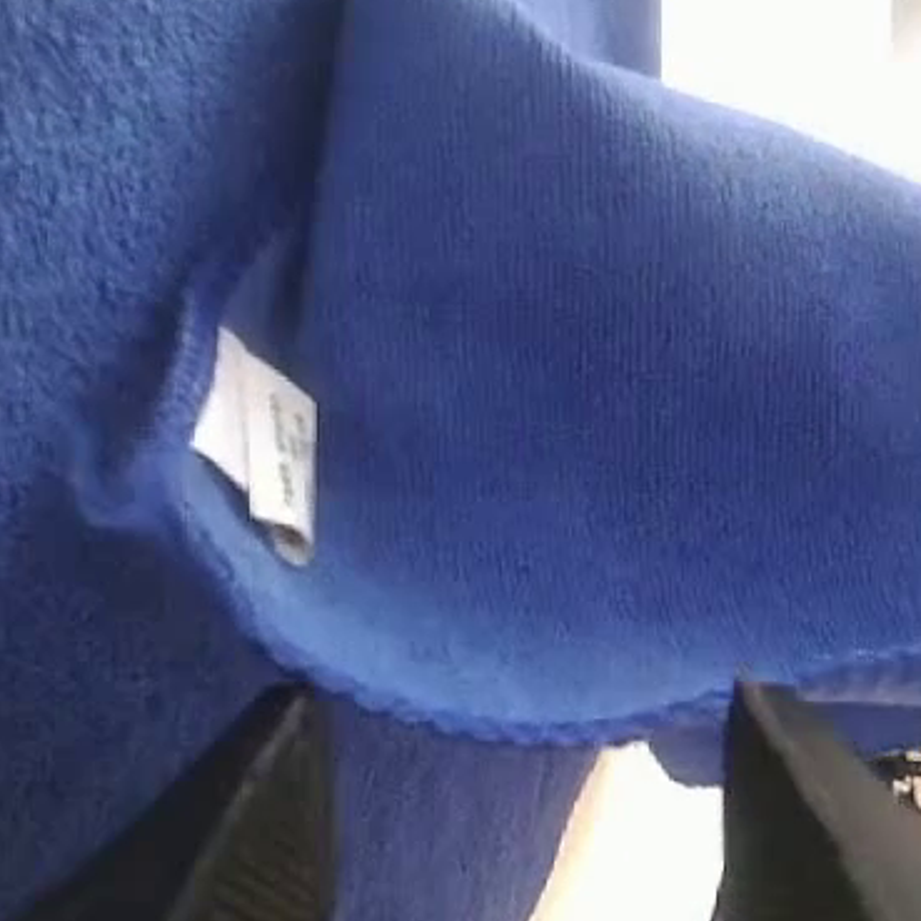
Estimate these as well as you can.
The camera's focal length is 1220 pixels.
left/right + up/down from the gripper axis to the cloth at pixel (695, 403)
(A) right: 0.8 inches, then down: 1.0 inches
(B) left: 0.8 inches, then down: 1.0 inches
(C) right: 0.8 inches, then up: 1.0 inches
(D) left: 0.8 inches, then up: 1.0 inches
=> C
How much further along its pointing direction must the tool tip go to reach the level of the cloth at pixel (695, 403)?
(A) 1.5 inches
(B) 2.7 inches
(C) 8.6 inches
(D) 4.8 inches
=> A
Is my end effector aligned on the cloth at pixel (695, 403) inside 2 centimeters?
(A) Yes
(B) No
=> B
